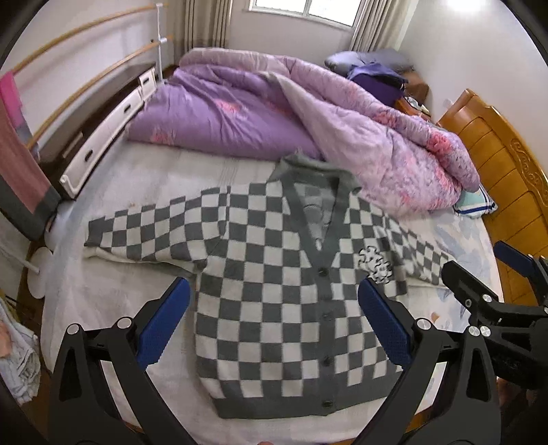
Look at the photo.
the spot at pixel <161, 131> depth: 25.3 inches
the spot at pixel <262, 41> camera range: 81.9 inches
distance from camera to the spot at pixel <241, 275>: 19.3 inches
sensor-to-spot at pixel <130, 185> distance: 22.3 inches
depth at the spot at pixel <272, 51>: 86.9 inches
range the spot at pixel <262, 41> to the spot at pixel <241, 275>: 118.3 inches
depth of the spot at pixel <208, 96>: 29.0 inches
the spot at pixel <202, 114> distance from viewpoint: 27.0 inches
